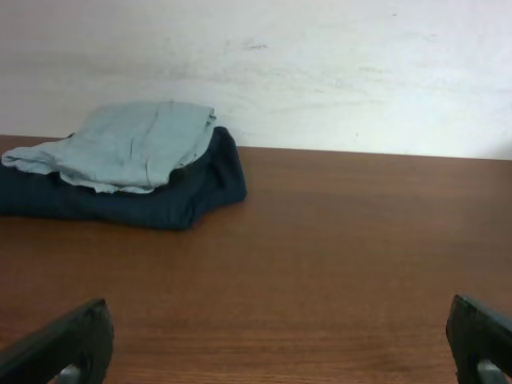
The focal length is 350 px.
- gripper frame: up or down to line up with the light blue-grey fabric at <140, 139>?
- The gripper should go down.
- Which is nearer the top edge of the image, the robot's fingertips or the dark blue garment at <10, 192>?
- The dark blue garment at <10, 192> is nearer the top of the image than the robot's fingertips.
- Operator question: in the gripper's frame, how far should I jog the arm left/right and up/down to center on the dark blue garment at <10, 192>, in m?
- It's 0.314 m left and 0.102 m down.
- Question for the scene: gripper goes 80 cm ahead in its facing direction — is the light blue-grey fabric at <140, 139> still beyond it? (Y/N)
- N
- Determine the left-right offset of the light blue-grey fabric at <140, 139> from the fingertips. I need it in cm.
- Roughly 17.9 cm left.
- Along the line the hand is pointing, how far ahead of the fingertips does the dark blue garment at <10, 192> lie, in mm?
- It's 283 mm.
